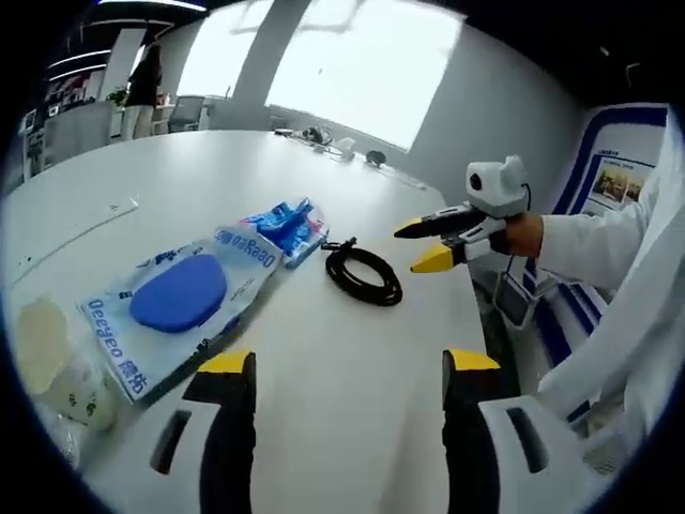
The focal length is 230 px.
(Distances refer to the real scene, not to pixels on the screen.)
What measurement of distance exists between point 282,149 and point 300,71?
1905mm

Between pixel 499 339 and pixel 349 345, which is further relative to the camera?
pixel 499 339

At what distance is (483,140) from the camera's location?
1.626 m

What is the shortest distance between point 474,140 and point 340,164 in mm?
1533

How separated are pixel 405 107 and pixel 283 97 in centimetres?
136.4

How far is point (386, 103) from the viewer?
178.8cm

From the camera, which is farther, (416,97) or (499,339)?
(416,97)

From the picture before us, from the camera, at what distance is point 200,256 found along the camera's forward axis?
206mm

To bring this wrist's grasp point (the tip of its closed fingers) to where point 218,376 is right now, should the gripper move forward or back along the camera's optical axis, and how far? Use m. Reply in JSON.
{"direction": "back", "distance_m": 0.050}

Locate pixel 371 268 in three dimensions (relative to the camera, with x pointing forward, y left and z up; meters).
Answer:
(0.342, -0.034, -0.021)

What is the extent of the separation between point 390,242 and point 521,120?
2.193 meters

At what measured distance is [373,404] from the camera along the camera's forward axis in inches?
6.45

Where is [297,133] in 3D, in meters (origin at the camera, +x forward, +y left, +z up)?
(1.352, 0.359, 0.826)

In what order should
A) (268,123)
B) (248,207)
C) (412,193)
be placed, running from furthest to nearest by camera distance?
1. (268,123)
2. (412,193)
3. (248,207)

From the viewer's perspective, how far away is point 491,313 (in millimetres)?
1406

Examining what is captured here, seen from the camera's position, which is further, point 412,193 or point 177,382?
point 412,193

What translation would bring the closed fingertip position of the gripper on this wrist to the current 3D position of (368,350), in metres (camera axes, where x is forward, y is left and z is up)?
(0.089, -0.022, -0.047)

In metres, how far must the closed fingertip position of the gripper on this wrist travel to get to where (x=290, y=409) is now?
0.080

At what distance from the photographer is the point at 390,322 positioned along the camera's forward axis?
0.848 feet

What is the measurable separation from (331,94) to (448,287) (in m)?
2.308

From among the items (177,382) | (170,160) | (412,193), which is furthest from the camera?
(412,193)

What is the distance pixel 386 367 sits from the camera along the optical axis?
203 millimetres

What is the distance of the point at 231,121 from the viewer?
2.275 m

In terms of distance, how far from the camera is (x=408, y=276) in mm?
362

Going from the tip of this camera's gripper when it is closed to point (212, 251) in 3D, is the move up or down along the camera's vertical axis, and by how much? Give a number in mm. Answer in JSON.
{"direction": "up", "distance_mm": 54}

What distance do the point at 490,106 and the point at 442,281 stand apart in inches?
82.57

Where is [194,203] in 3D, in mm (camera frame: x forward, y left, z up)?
(302, 257, 83)
